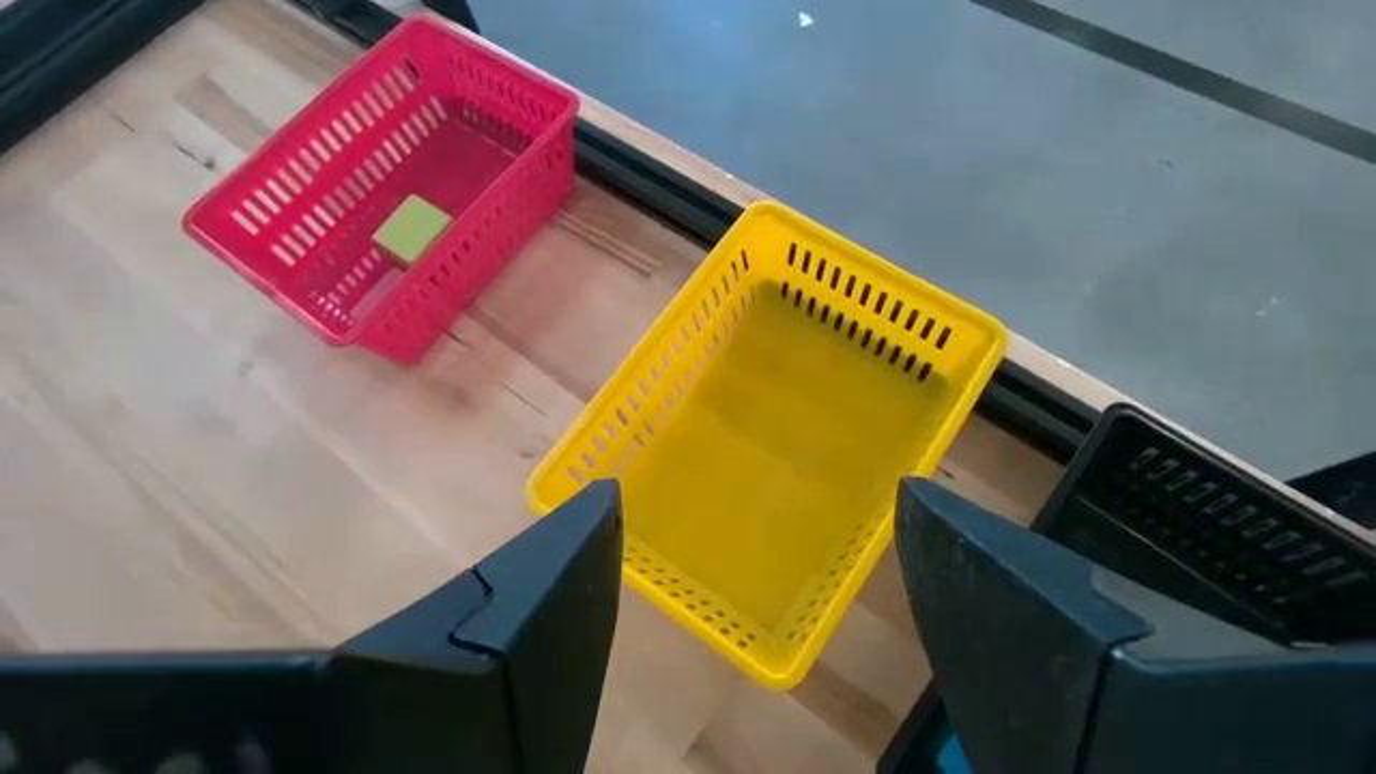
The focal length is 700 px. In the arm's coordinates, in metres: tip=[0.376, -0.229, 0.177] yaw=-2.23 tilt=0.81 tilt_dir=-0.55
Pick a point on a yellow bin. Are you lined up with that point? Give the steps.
Yellow bin: at (768, 465)
Going straight down, the gripper lands at: (773, 634)
Offset right in the picture ≈ 0.000 m
Offset up in the picture ≈ 0.070 m
Picture right, in the arm's axes = (cos(yaw), sin(yaw)) = (cos(-2.23), sin(-2.23)) = (-0.612, -0.790)
Picture up, in the arm's axes = (-sin(yaw), cos(yaw)) = (0.790, -0.612)
Move = offset right × picture right + offset up × picture up = 0.000 × (-0.612, -0.790) + 0.070 × (0.790, -0.612) = (0.055, -0.043) m
Target = tip + move = (0.376, -0.229) + (0.055, -0.043) = (0.431, -0.272) m
Distance to move = √(0.055² + (-0.043)²) = 0.070 m
Lined up (within 0.02 m)? 0.070 ≥ 0.02, so no
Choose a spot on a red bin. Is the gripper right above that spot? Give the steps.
Red bin: at (388, 198)
Going straight down, the gripper lands at: (773, 634)
Offset right in the picture ≈ -0.193 m
Offset up in the picture ≈ 0.216 m
Picture right, in the arm's axes = (cos(yaw), sin(yaw)) = (cos(-2.23), sin(-2.23)) = (-0.612, -0.790)
Picture up, in the arm's axes = (-sin(yaw), cos(yaw)) = (0.790, -0.612)
Move = offset right × picture right + offset up × picture up = -0.193 × (-0.612, -0.790) + 0.216 × (0.790, -0.612) = (0.289, 0.020) m
Target = tip + move = (0.376, -0.229) + (0.289, 0.020) = (0.665, -0.209) m
Distance to move = √(0.289² + 0.020²) = 0.290 m
Lined up (within 0.02 m)? 0.290 ≥ 0.02, so no
